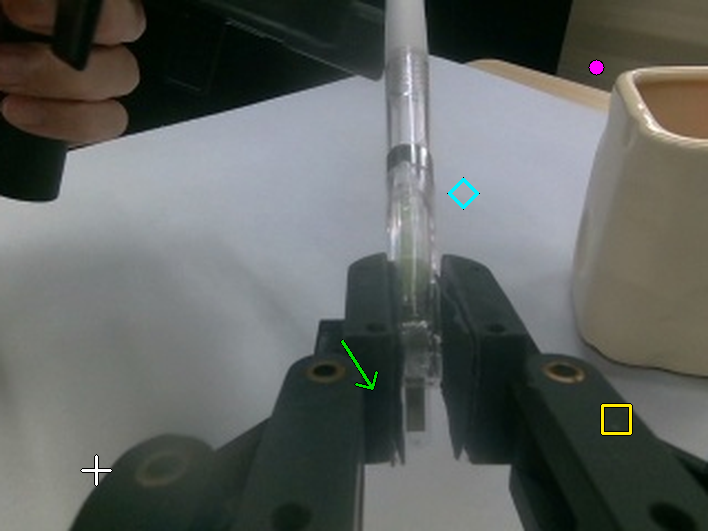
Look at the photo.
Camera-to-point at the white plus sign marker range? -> It's about 19.5 centimeters away.
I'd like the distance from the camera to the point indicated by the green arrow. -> The camera is 7.5 centimeters from the point indicated by the green arrow.
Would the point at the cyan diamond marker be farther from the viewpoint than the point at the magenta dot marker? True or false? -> False
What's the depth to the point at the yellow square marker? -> The depth is 5.7 centimeters.
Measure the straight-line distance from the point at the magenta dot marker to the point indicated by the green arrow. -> About 174.1 centimeters, straight-line.
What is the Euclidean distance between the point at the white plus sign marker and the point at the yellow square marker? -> Roughly 20.2 centimeters.
